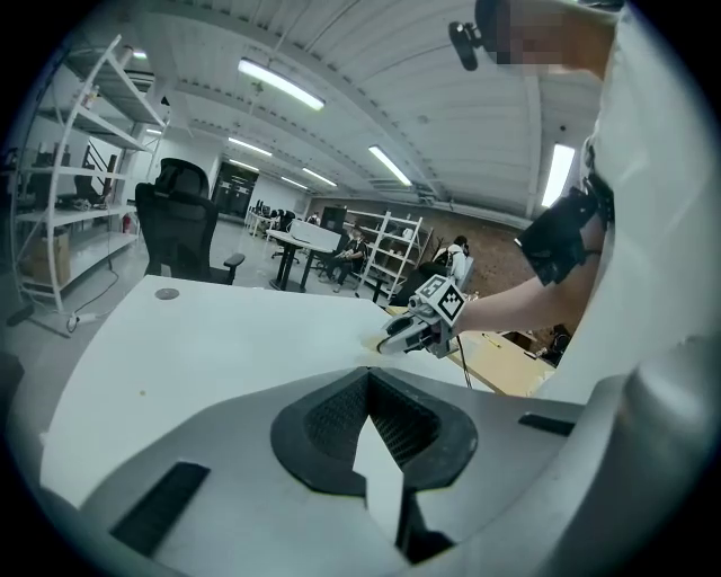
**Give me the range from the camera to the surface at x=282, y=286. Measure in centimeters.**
About 222.2 cm from the camera.

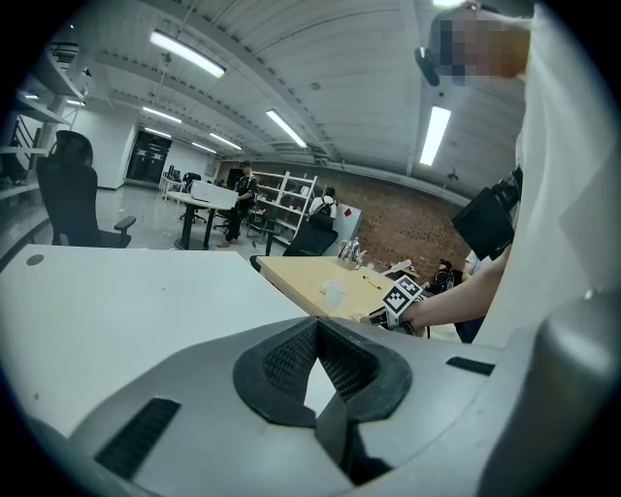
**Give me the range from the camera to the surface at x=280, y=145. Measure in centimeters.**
About 371.2 cm from the camera.

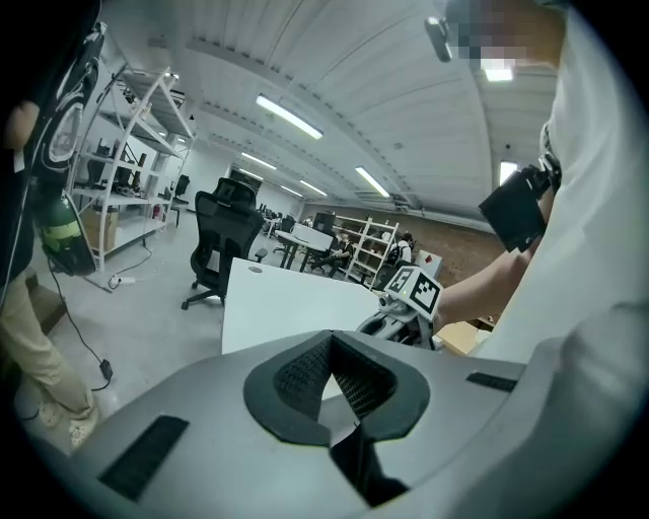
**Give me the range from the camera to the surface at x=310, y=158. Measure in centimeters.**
About 377.8 cm from the camera.

